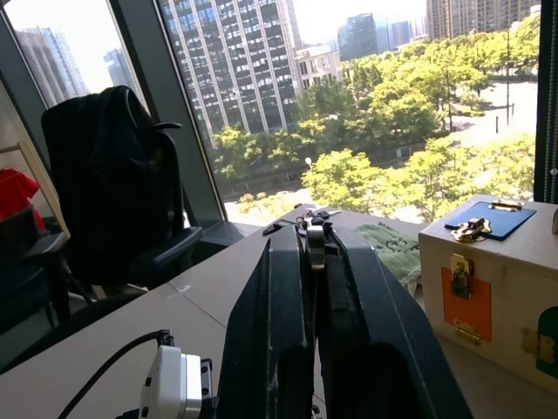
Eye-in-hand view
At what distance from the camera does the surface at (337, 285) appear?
6.9 centimetres.

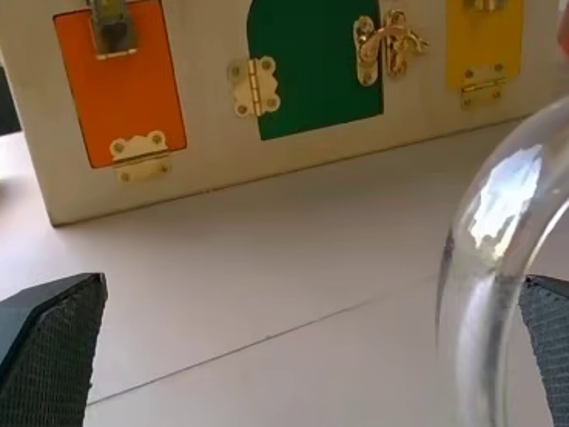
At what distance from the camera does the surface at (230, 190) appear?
31.4 centimetres.

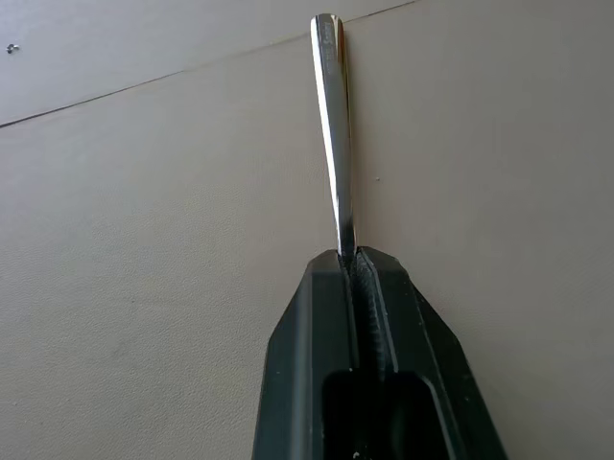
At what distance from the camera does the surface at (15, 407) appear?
10.0 centimetres.

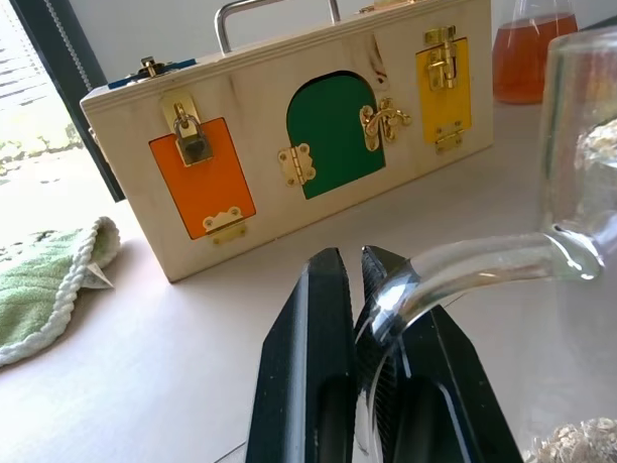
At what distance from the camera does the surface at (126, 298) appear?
27.7 centimetres.

